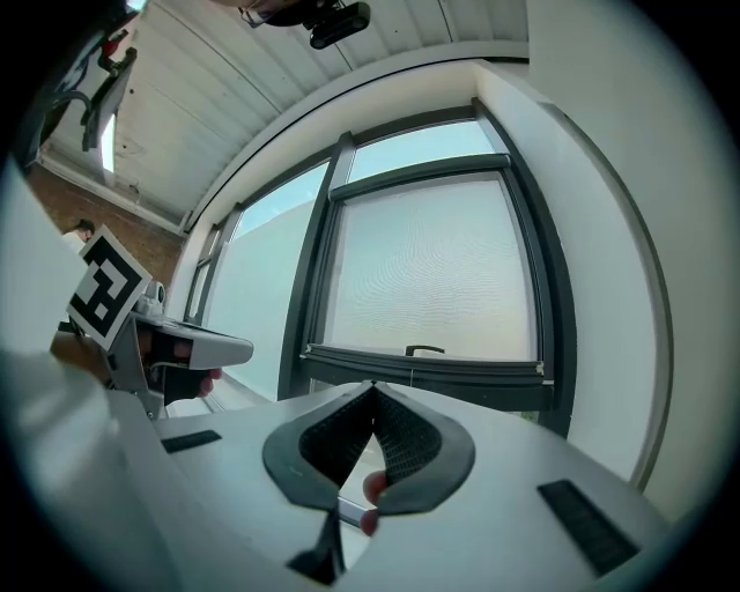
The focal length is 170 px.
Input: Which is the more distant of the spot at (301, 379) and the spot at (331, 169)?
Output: Of the spot at (301, 379) and the spot at (331, 169), the more remote from the camera is the spot at (331, 169).
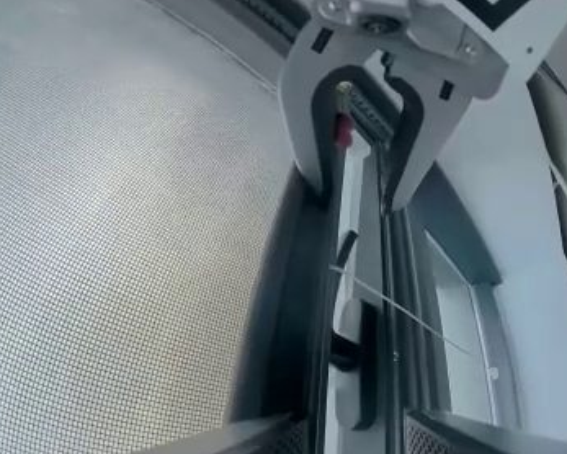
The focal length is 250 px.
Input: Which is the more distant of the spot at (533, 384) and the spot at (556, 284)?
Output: Of the spot at (533, 384) and the spot at (556, 284), the more remote from the camera is the spot at (556, 284).
